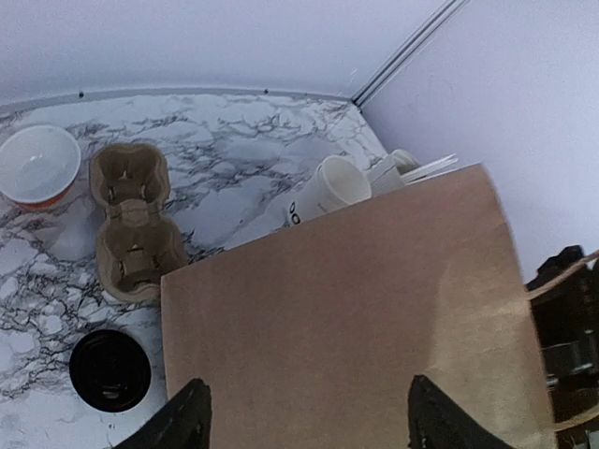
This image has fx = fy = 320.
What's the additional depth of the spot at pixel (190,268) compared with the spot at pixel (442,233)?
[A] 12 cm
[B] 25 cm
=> [A]
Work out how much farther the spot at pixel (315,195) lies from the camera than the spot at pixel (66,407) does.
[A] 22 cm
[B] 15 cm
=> [A]
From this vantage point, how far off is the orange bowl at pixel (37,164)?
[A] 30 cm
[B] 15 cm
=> [A]
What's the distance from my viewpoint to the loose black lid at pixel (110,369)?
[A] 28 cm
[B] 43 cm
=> [A]
